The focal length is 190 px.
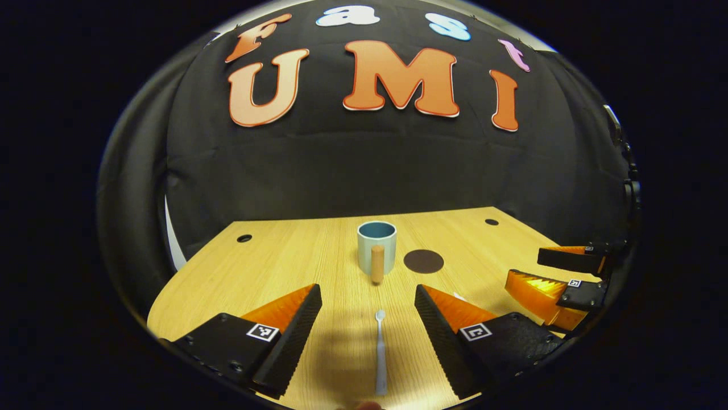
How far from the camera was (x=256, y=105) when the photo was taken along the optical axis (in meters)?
0.410

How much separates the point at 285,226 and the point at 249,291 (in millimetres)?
320

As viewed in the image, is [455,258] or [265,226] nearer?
[455,258]

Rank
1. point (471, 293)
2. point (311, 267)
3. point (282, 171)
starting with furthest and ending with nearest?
1. point (282, 171)
2. point (311, 267)
3. point (471, 293)

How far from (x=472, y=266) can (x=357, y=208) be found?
1.369 ft

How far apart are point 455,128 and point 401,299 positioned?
0.572 m

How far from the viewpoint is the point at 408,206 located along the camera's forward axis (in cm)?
63.1

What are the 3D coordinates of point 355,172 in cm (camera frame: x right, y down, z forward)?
(-2.5, -12.7, 56.5)

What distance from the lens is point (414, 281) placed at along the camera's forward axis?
34.3cm

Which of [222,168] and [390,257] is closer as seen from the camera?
[390,257]

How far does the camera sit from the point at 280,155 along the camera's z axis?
0.517 metres

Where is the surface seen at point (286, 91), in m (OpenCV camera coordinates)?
(-0.234, -0.397, 0.409)

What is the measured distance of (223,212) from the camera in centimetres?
57.4

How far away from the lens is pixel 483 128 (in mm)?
487

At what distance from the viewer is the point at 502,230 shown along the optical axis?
504 mm

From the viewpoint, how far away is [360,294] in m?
0.314

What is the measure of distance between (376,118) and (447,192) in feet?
1.240
